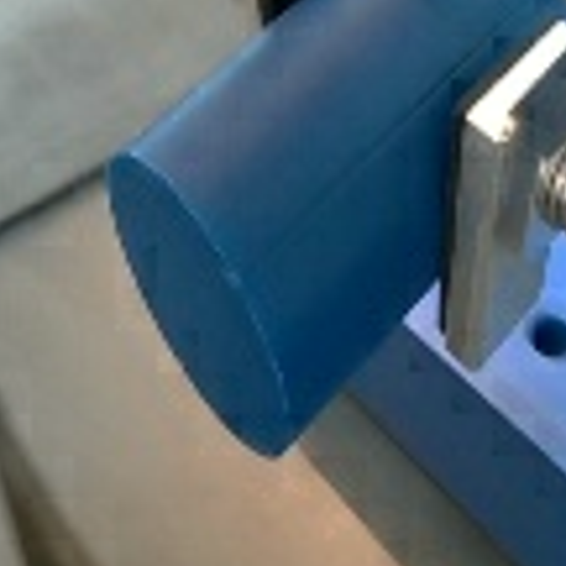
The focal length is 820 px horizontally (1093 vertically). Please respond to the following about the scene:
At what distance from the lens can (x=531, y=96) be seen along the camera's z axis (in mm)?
111

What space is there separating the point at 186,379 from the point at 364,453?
0.270 feet

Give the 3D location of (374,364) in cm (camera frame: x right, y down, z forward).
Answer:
(3.8, 2.5, 32.9)

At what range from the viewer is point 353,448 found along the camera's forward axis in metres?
0.33

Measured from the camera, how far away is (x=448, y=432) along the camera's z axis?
0.30 m

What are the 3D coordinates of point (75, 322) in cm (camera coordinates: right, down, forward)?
(-9.4, 1.4, 38.3)

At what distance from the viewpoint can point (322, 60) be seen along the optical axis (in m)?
0.12

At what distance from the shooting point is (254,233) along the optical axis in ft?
0.37

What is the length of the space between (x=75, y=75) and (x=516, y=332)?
26.2 centimetres

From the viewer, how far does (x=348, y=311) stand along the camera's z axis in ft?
0.40

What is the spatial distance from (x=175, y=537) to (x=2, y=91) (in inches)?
8.27

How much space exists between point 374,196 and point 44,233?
0.33 meters

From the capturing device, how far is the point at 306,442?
33.6 centimetres

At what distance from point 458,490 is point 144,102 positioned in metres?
0.25

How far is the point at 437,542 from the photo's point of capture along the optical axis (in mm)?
305

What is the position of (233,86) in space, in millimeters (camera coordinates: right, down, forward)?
(-7, -22, 124)

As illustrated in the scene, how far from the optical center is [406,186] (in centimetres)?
12.2
